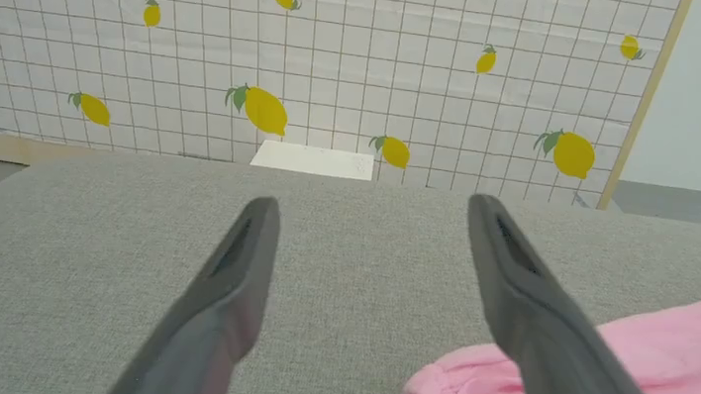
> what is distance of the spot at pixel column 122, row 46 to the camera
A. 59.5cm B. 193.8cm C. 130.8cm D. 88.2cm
D. 88.2cm
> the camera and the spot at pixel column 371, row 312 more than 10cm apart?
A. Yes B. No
A. Yes
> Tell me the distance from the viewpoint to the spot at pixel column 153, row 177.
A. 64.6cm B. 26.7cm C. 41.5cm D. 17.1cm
C. 41.5cm
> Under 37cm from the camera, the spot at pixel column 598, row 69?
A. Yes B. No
B. No
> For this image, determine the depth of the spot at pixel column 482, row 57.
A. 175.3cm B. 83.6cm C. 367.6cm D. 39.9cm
B. 83.6cm
